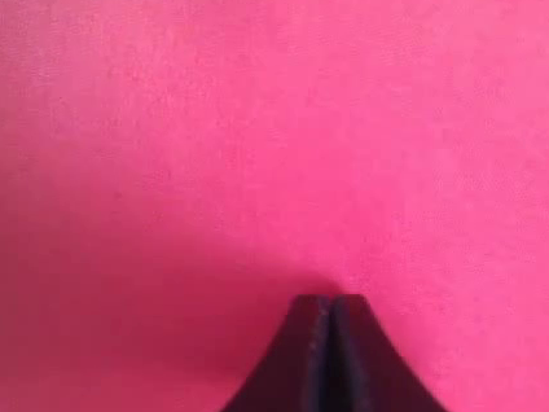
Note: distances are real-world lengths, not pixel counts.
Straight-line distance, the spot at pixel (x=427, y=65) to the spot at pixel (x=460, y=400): 60 mm.
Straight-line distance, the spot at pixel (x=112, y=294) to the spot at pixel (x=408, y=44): 70 mm.
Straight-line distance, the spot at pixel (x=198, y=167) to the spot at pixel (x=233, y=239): 14 mm.
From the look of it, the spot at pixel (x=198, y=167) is 116 mm from the camera.
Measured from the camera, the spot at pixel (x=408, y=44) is 107 mm away.
